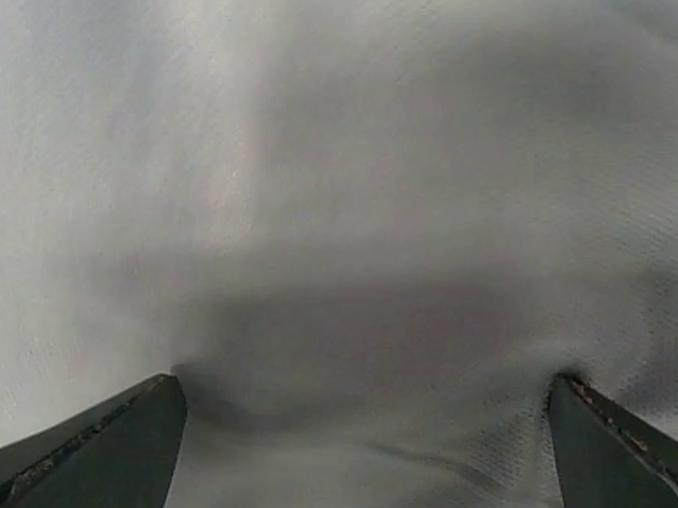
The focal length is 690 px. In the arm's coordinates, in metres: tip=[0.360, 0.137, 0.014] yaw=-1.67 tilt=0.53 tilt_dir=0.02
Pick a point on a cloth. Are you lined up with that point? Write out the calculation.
Cloth: at (365, 160)
Spot straight below the gripper: (365, 394)
Error right in the image ~ 0.001 m
Error up in the image ~ 0.049 m
Image right, in the arm's axes = (cos(yaw), sin(yaw)) = (cos(-1.67), sin(-1.67)) = (-0.099, -0.995)
Image up, in the arm's axes = (-sin(yaw), cos(yaw)) = (0.995, -0.099)
Move = error right * image right + error up * image up = 0.001 * (-0.099, -0.995) + 0.049 * (0.995, -0.099) = (0.049, -0.006) m
New position = tip + move = (0.360, 0.137) + (0.049, -0.006) = (0.409, 0.131) m
Length of the move = sqrt(0.049**2 + (-0.006)**2) = 0.049 m
Lined up (within 0.02 m)? 0.049 >= 0.02, so no
